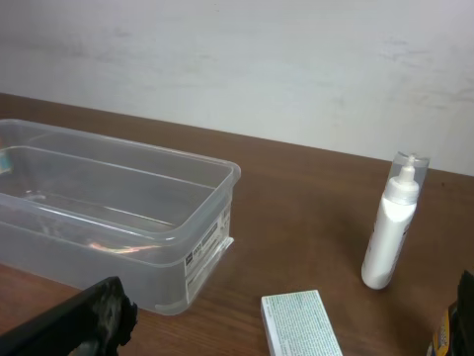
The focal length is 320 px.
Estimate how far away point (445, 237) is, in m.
0.402
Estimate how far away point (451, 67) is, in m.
0.509
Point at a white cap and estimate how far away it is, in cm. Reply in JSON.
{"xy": [402, 189], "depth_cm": 27.3}
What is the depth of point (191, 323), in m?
0.274
